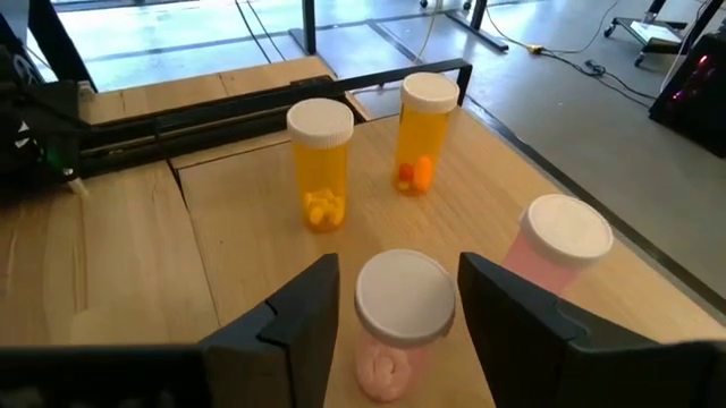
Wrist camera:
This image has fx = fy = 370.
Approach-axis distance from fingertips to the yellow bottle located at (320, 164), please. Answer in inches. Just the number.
2.2
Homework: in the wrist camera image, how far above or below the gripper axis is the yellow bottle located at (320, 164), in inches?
up 0.6
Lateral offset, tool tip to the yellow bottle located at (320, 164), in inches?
left 1.2
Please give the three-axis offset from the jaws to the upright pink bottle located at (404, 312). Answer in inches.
left 0.1, down 0.1 and back 0.8
